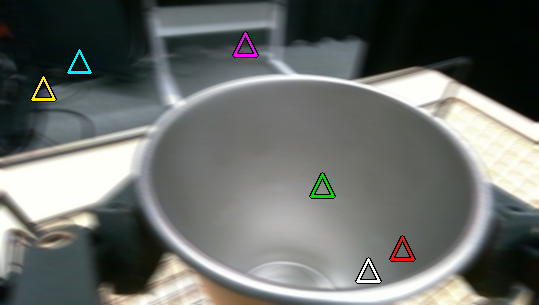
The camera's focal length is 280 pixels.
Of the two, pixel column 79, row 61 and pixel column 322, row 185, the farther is pixel column 79, row 61.
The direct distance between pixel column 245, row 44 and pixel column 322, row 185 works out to 83.4 inches.
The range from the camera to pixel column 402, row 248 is 3.4 inches.
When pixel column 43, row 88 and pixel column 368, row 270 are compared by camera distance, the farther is pixel column 43, row 88.
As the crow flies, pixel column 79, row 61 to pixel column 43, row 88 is 11.1 inches.
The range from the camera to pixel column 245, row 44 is 81.2 inches.
